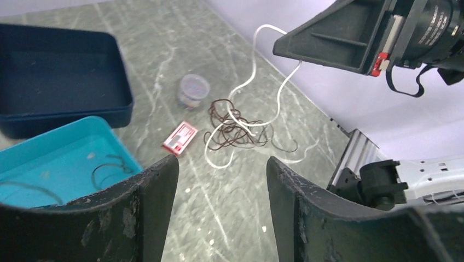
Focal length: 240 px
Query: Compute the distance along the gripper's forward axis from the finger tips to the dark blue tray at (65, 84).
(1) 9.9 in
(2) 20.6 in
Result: (1) 9.9 in
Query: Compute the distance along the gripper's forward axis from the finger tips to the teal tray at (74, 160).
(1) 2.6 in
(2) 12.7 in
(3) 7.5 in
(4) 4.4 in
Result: (4) 4.4 in
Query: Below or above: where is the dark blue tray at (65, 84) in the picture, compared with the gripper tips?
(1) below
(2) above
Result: (2) above
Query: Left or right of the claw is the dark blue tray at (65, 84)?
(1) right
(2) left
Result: (2) left
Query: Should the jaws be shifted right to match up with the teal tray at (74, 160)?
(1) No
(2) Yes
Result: (1) No
